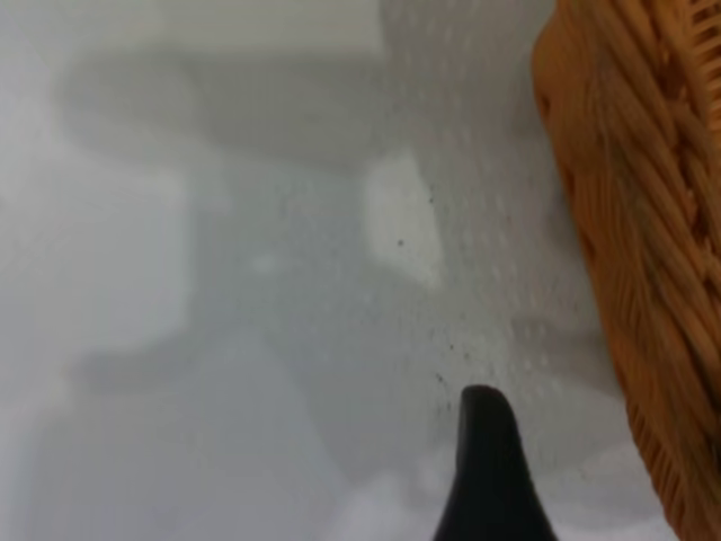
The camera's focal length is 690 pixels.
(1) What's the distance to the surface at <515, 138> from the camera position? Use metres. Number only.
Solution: 0.20
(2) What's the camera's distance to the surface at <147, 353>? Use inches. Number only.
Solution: 8
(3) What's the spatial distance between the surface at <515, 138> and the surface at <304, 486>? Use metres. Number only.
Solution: 0.12
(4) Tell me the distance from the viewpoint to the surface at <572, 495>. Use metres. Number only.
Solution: 0.22
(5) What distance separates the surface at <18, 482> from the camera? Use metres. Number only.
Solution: 0.19
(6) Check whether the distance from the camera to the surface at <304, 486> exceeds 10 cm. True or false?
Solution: True
